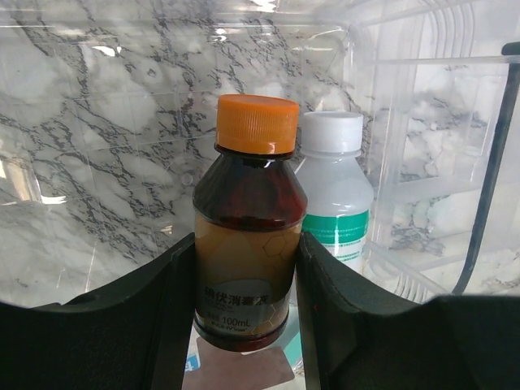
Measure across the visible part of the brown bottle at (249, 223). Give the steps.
Physical size ≈ 3.8 cm
Endpoints: (196, 223), (301, 223)
Size in the image = 301 − 196 = 105 px
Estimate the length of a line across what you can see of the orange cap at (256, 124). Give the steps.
Physical size ≈ 2.6 cm
Endpoints: (217, 121), (296, 128)
Size in the image = √((296 − 217)² + (128 − 121)²) = 79 px
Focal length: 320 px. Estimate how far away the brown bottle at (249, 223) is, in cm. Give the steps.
Distance = focal length × physical size ÷ size in the image = 320 × 3.8 ÷ 105 = 11.6 cm
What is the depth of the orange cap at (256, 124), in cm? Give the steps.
Distance = focal length × physical size ÷ size in the image = 320 × 2.6 ÷ 79 = 10.5 cm
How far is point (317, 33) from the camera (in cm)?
16.2
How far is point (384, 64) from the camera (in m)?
0.182
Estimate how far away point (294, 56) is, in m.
0.162
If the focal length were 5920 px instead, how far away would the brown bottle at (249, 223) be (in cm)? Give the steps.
Distance = focal length × physical size ÷ size in the image = 5920 × 3.8 ÷ 105 = 214.2 cm
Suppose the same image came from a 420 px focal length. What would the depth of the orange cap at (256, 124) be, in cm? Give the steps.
Distance = focal length × physical size ÷ size in the image = 420 × 2.6 ÷ 79 = 13.8 cm
